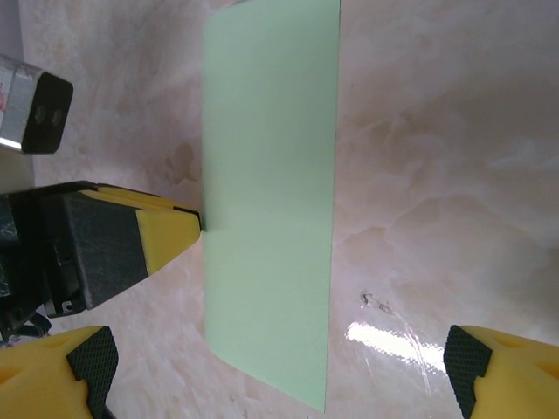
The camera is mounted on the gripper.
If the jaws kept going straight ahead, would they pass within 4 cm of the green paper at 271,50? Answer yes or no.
No.
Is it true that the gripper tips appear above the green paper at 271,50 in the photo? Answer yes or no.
No.
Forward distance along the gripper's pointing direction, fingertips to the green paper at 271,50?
118 mm.
